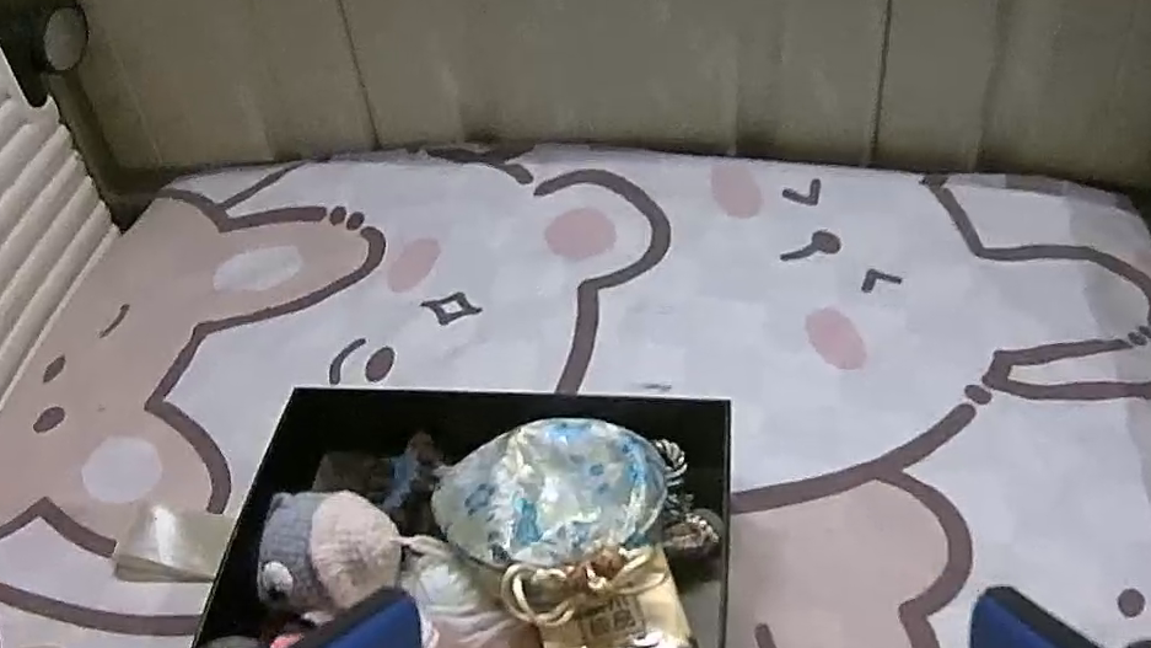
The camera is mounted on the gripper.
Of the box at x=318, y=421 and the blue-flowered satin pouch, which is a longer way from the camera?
box

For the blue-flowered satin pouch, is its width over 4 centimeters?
yep

